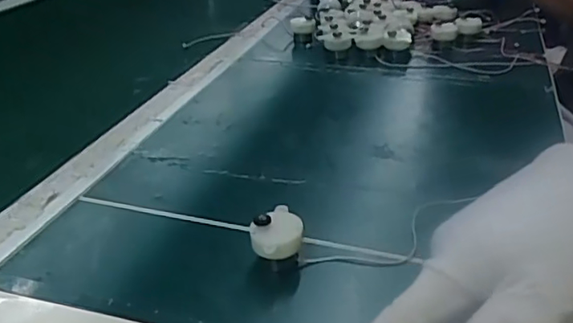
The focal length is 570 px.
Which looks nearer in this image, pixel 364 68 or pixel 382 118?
pixel 382 118

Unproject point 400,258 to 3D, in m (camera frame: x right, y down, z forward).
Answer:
(0.072, 0.061, 0.361)

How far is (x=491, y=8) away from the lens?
79.1 centimetres

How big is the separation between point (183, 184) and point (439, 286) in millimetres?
235

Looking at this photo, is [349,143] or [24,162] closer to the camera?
[349,143]

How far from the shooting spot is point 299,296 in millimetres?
334

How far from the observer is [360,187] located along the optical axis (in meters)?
0.432

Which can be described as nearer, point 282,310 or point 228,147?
point 282,310

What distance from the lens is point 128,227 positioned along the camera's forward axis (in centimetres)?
39.3

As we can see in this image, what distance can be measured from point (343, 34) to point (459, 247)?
1.473ft

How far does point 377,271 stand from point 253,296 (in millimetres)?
78

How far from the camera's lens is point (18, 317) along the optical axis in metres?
0.314

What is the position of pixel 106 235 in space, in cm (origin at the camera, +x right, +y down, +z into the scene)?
(-12.1, 4.9, 38.5)

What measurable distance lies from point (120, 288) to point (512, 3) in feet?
2.183

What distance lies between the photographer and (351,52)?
66.2 cm

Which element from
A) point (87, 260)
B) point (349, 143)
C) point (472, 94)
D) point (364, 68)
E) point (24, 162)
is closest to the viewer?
point (87, 260)

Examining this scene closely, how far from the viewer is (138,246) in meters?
0.373

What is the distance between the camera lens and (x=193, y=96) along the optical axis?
573 millimetres

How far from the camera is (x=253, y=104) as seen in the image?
0.558 m

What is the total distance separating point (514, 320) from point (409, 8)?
23.51 inches

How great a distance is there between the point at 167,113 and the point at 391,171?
0.728 ft

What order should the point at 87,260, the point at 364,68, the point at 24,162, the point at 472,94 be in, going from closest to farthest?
the point at 87,260
the point at 472,94
the point at 364,68
the point at 24,162

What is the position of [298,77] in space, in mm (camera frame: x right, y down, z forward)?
(14, -92, 626)
